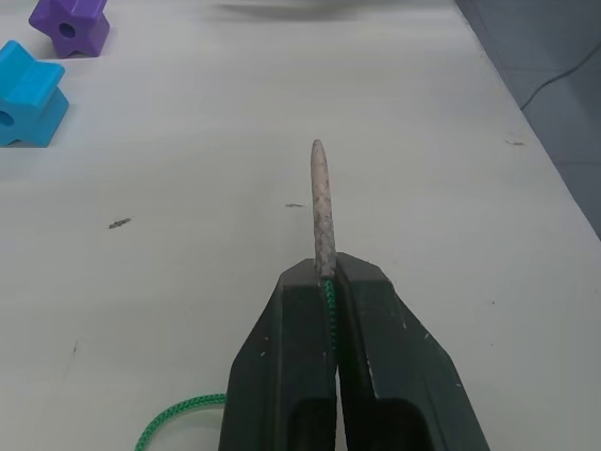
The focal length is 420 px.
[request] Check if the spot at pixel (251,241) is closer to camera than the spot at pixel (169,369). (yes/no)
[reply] no
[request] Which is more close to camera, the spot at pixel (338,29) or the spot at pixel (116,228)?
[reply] the spot at pixel (116,228)
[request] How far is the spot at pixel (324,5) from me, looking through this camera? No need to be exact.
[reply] 0.25 metres
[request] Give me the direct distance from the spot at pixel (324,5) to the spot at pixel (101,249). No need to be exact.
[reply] 0.20 metres
